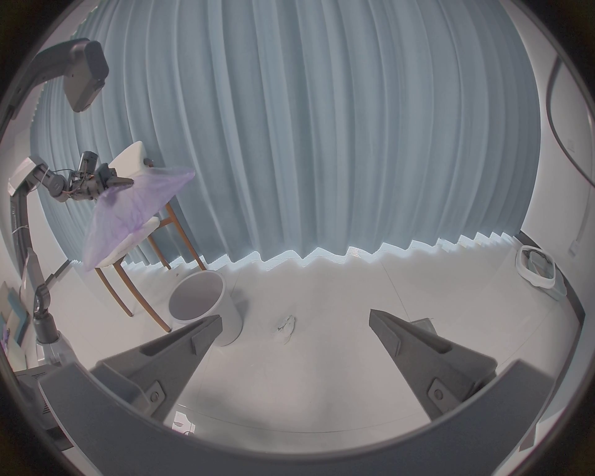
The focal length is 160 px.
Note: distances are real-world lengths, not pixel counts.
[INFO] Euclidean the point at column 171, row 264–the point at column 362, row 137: 141.0 cm
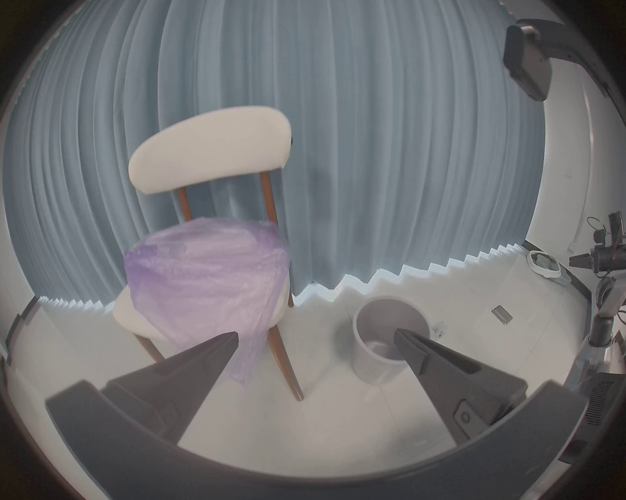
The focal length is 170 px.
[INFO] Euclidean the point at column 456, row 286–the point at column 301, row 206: 102.6 cm
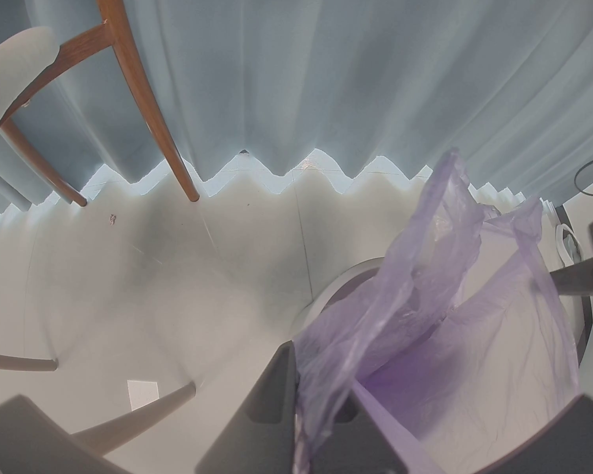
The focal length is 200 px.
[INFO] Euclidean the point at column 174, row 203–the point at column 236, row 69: 36.3 cm
